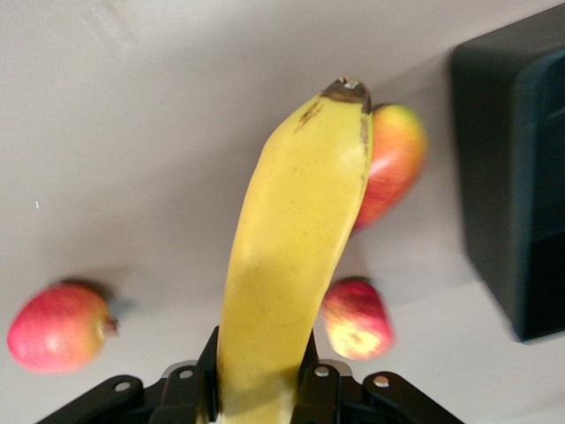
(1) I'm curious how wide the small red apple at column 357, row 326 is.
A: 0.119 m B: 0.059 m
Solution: B
